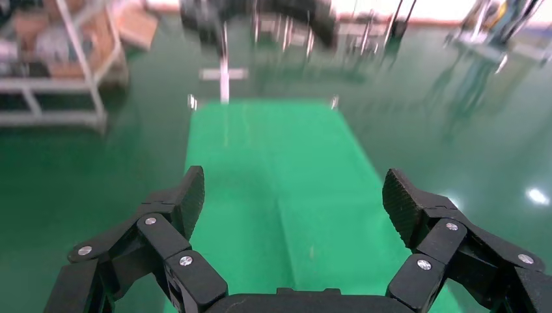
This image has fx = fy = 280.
The z-distance from the camera to the spot at (262, 150) is 90.6 cm.
The z-distance from the camera to the spot at (332, 120) is 102.7 cm.
The z-distance from the camera to the spot at (248, 113) is 106.6 cm.
The z-distance from the camera to the spot at (273, 253) is 63.8 cm.
The z-distance from the camera to the spot at (254, 160) is 86.7 cm.
